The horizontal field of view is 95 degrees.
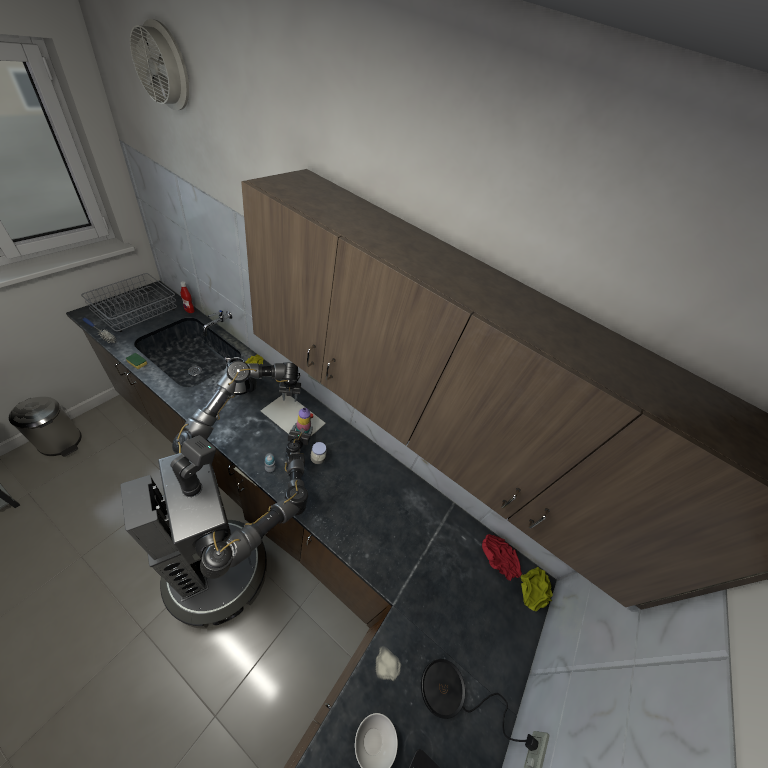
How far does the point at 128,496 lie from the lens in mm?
1230

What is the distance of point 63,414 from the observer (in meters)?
2.359

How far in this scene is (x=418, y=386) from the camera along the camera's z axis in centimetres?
116.6

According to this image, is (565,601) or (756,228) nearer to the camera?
(756,228)

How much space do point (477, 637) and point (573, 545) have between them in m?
0.728

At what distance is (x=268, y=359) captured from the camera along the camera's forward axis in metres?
2.284

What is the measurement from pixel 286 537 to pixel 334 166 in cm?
191.9

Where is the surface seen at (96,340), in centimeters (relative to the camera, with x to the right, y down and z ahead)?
(-174.8, -26.4, 212.7)

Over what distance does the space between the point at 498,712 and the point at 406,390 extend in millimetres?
1332

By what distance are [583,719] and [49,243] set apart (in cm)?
326.9

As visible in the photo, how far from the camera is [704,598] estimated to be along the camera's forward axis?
0.968m

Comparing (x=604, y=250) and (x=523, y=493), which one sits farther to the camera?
(x=523, y=493)

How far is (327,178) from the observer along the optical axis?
4.273 ft

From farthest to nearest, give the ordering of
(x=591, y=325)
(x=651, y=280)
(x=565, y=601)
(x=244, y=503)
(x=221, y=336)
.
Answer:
(x=221, y=336) → (x=244, y=503) → (x=565, y=601) → (x=591, y=325) → (x=651, y=280)

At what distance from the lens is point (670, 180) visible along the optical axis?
30.97 inches

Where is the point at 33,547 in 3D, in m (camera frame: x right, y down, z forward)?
(-2.091, 0.975, 2.087)

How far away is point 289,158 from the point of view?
135.3cm

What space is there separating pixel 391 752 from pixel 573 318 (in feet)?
5.140

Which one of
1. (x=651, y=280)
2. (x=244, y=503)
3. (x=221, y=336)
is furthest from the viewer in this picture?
(x=221, y=336)

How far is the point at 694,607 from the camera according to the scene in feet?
3.211

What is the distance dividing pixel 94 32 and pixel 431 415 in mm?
2317

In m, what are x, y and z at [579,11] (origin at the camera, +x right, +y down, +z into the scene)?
(0.357, -0.680, 0.639)

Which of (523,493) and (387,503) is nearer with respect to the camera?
(523,493)
